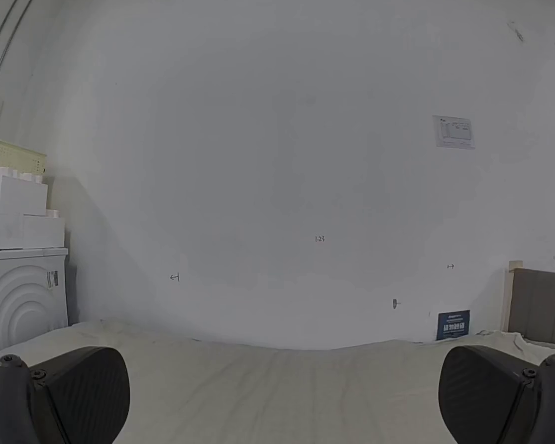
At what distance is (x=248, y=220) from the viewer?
1214mm

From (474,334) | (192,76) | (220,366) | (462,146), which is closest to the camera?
(220,366)

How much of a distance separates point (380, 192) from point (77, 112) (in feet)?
5.774

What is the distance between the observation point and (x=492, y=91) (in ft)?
3.700

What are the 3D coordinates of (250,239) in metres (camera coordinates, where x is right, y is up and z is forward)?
(-0.118, -0.074, 1.208)

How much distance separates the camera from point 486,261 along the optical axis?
1099mm

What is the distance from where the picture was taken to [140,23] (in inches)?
53.14

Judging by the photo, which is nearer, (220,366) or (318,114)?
(220,366)

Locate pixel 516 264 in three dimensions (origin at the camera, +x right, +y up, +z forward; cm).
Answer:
(112.2, -21.2, 100.3)

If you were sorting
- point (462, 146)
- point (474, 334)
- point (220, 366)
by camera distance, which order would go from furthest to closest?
point (462, 146) > point (474, 334) > point (220, 366)

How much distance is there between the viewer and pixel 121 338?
3.296 ft

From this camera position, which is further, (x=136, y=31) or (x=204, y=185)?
(x=136, y=31)

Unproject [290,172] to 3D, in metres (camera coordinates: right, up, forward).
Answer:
(0.058, 0.215, 1.208)

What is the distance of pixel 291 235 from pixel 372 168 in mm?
460

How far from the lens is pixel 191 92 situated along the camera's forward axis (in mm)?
1277

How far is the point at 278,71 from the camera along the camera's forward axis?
123.9cm

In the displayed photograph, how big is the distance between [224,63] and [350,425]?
5.062 ft

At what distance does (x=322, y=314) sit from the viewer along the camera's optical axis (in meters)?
1.160

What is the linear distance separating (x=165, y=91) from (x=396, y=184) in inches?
48.57

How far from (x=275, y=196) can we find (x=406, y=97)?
31.28 inches

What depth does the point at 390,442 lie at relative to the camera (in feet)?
1.540

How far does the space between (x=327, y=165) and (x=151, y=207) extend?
0.842m

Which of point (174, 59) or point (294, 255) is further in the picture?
point (174, 59)
